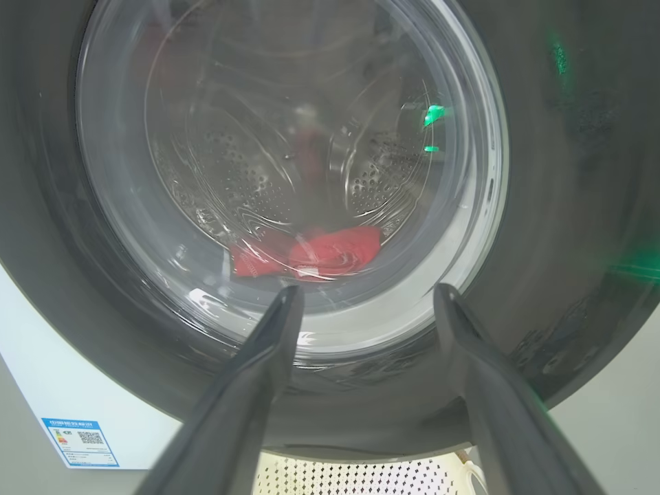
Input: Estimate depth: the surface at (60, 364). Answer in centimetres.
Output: 39.0 centimetres
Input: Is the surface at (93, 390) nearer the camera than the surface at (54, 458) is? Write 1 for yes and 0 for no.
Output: 1
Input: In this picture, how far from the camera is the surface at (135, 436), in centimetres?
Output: 45.4 centimetres
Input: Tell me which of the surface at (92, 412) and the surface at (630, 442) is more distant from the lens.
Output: The surface at (630, 442)
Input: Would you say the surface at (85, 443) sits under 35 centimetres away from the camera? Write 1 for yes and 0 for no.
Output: 0
